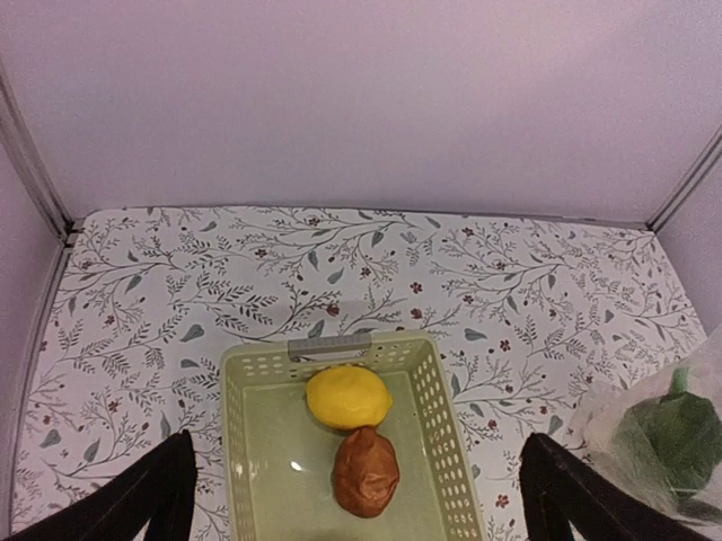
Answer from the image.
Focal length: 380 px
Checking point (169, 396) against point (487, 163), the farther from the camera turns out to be point (487, 163).
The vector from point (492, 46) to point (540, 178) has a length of 27cm.
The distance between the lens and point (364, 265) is 52cm.
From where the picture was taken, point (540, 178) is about 58cm away.
